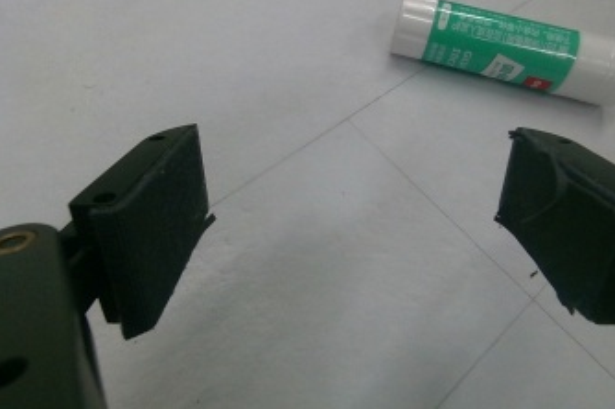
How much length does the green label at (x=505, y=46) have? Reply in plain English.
Somewhere around 55 millimetres.
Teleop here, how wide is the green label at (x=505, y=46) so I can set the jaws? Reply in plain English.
roughly 24 millimetres
